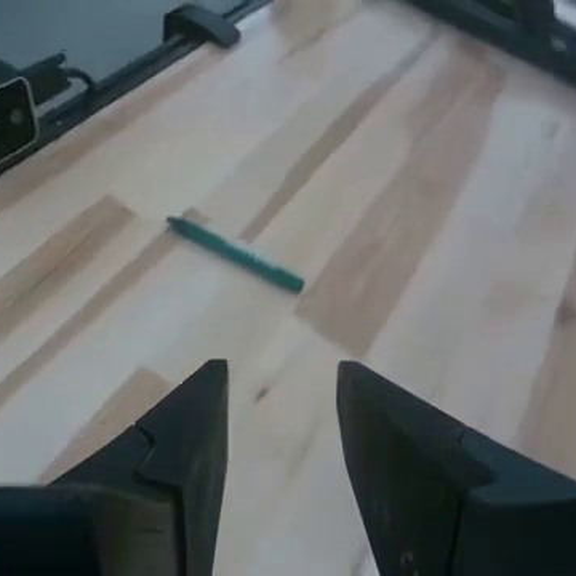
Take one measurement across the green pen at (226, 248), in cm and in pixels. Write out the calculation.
Real span: about 8.9 cm
Edges: (168, 218), (302, 288)
Apparent span = sqrt((302 - 168)^2 + (288 - 218)^2) = 151 px
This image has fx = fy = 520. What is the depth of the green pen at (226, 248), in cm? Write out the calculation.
Depth = focal length * real span / apparent span = 520 * 8.9 / 151 = 30.6 cm
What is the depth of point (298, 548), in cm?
22.2
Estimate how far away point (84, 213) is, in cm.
30.2
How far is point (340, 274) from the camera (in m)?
0.311
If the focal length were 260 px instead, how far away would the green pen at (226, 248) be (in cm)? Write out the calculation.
Depth = focal length * real span / apparent span = 260 * 8.9 / 151 = 15.3 cm
